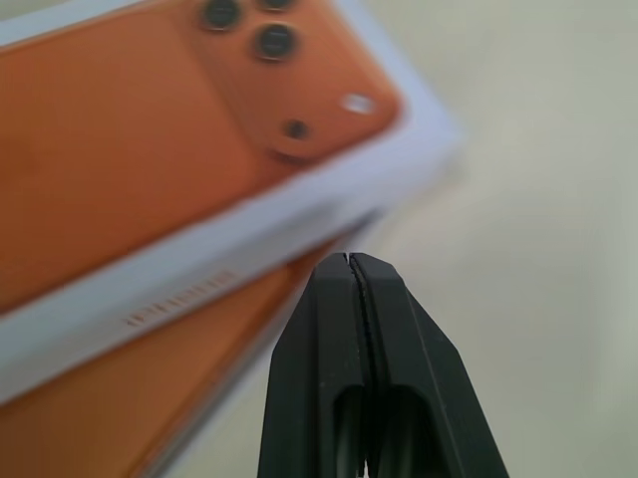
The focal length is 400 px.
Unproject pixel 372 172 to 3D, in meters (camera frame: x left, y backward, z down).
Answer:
(-0.016, -0.108, -0.018)

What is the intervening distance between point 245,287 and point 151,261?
31 millimetres

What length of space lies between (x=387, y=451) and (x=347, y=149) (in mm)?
75

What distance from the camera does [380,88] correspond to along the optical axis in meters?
0.121

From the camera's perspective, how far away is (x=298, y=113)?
10.9 centimetres

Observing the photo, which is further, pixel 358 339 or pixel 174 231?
pixel 174 231

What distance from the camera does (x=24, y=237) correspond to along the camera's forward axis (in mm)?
96

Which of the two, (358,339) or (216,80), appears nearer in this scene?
(358,339)

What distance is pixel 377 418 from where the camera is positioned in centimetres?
6.1

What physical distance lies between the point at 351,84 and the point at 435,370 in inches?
3.45

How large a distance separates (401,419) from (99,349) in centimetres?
8.6

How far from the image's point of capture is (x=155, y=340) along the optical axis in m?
0.112

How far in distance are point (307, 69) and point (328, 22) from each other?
20 millimetres

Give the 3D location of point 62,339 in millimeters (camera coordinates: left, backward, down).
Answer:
(62, -97, 25)

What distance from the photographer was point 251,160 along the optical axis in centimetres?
10.4

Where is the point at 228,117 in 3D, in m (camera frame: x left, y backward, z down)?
(0.023, -0.107, -0.033)

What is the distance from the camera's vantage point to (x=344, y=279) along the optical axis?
0.076 metres

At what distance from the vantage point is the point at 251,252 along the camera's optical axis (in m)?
0.106

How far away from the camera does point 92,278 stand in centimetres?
9.5

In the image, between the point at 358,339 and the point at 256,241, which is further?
the point at 256,241

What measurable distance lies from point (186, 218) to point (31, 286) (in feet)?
0.133
